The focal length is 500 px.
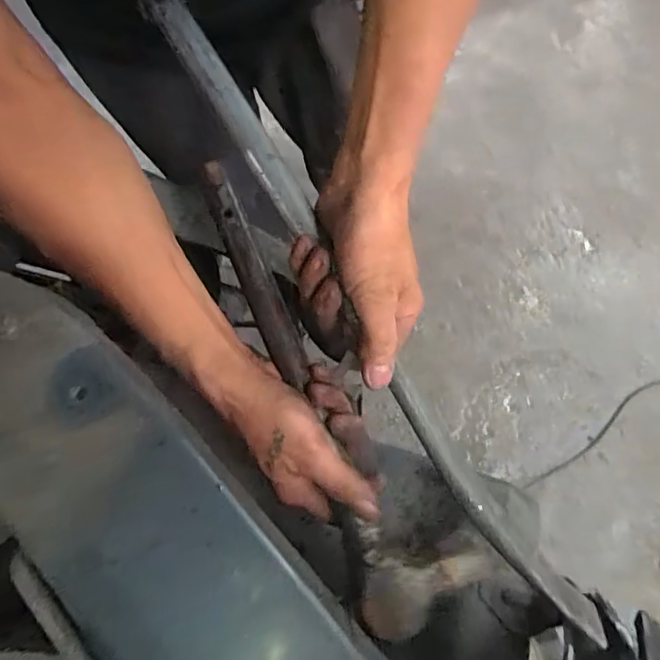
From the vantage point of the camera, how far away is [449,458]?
0.320 m

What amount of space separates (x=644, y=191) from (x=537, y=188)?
28.8 cm

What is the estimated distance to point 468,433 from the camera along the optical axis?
116.0 cm

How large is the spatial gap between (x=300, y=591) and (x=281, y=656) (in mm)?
20

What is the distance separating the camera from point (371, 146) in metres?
0.310

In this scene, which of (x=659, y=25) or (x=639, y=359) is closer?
(x=639, y=359)

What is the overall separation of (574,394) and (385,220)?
1.060 m

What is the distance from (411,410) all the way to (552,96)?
4.492ft

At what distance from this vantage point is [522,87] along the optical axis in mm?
1361

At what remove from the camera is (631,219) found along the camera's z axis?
1262mm

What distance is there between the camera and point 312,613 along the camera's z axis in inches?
7.26

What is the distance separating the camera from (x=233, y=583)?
7.25 inches

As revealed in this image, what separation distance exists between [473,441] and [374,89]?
38.89 inches

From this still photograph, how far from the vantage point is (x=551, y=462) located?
1.143 meters

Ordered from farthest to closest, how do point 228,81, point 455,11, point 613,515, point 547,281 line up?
point 547,281, point 613,515, point 228,81, point 455,11

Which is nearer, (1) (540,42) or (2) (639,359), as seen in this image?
(2) (639,359)

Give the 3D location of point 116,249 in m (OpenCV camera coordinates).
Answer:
(-0.137, -0.052, 0.329)

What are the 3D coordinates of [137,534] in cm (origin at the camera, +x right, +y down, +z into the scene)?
(-6.9, 7.4, 18.7)

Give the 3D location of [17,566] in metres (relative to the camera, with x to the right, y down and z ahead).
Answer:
(-0.132, 0.100, 0.222)

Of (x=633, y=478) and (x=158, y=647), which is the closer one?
(x=158, y=647)

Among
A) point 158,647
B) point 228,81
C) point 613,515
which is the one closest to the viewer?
point 158,647

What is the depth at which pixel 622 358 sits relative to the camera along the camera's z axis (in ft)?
3.938

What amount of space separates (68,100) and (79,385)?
221 mm
